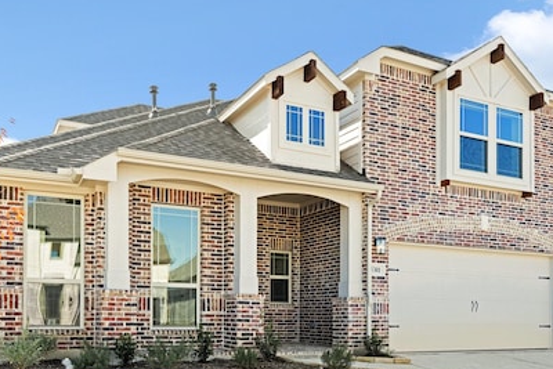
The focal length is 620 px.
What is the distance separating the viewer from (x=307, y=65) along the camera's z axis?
13.1 metres

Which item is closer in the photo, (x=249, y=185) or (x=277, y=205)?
(x=249, y=185)

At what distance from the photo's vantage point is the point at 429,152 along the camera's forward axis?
14.6 m

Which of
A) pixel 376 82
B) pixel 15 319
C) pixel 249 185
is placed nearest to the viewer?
pixel 15 319

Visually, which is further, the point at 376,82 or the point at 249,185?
the point at 376,82

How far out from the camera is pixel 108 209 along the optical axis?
33.8 feet

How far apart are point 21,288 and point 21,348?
5.70 feet

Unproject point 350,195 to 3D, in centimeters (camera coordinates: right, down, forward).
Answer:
(153, 24, 1315)

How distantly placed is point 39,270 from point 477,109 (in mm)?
10560

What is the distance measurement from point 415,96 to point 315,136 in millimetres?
2719

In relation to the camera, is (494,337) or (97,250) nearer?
(97,250)

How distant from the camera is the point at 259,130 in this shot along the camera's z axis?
13337 millimetres

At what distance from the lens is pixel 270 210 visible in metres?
14.5

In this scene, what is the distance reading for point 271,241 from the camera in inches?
564

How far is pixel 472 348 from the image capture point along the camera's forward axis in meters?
14.7

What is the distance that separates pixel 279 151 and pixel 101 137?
376 cm

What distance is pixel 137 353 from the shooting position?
1027cm

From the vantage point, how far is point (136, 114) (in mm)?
19348

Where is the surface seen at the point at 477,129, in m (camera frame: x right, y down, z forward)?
(4.70, -1.29, 15.16)

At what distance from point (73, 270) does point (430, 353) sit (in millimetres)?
7971

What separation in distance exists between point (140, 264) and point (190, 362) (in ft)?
6.54

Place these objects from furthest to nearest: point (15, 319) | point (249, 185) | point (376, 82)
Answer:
1. point (376, 82)
2. point (249, 185)
3. point (15, 319)

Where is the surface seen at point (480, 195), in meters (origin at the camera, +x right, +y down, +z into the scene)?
(4.78, 0.28, 15.13)
